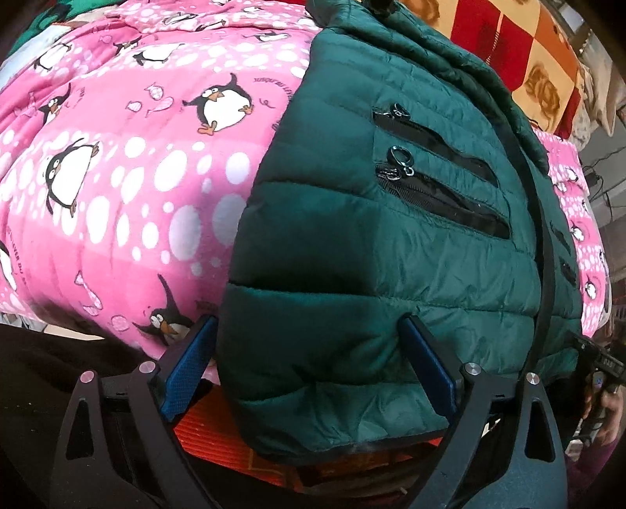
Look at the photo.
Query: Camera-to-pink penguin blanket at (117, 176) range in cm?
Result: About 9.5 centimetres.
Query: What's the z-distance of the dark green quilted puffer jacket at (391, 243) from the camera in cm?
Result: 9.5 centimetres or so.
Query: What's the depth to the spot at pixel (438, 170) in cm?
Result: The depth is 11.6 centimetres.
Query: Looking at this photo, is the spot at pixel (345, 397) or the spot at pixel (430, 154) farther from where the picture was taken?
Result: The spot at pixel (430, 154) is further.
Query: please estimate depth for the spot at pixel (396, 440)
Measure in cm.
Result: 9.6 centimetres, roughly.
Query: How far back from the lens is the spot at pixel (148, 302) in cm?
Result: The camera is 10.1 centimetres from the spot at pixel (148, 302).
